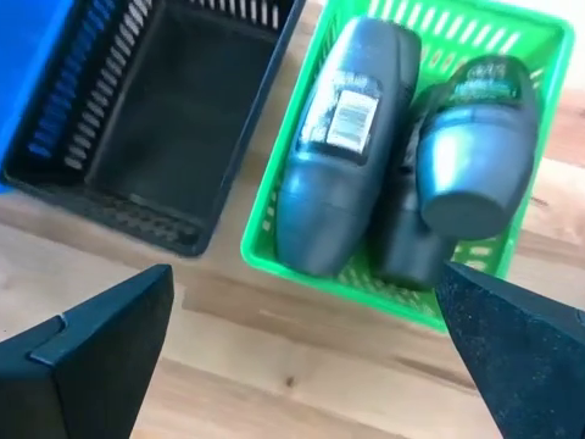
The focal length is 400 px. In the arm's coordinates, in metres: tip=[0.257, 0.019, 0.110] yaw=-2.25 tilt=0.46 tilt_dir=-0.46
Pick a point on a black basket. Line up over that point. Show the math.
Black basket: at (131, 140)
Going straight down, the gripper lands at: (318, 275)
Offset right in the image ≈ -0.116 m
Offset up in the image ≈ 0.079 m
Image right, in the arm's axes = (cos(yaw), sin(yaw)) = (cos(-2.25), sin(-2.25)) = (-0.628, -0.778)
Image up, in the arm's axes = (-sin(yaw), cos(yaw)) = (0.778, -0.628)
Move = offset right · image right + offset up · image up = -0.116 · (-0.628, -0.778) + 0.079 · (0.778, -0.628) = (0.134, 0.041) m
New position = tip + move = (0.257, 0.019) + (0.134, 0.041) = (0.391, 0.060) m
Length of the move = √(0.134² + 0.041²) = 0.140 m
Lined up already (within 0.02 m)? 0.140 ≥ 0.02, so no
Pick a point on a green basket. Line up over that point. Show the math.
Green basket: at (467, 28)
Going straight down, the gripper lands at: (318, 275)
Offset right in the image ≈ 0.076 m
Offset up in the image ≈ 0.123 m
Image right, in the arm's axes = (cos(yaw), sin(yaw)) = (cos(-2.25), sin(-2.25)) = (-0.628, -0.778)
Image up, in the arm's axes = (-sin(yaw), cos(yaw)) = (0.778, -0.628)
Move = offset right · image right + offset up · image up = 0.076 · (-0.628, -0.778) + 0.123 · (0.778, -0.628) = (0.048, -0.136) m
New position = tip + move = (0.257, 0.019) + (0.048, -0.136) = (0.305, -0.117) m
Length of the move = √(0.048² + (-0.136)²) = 0.144 m
Lined up already (within 0.02 m)? 0.144 ≥ 0.02, so no
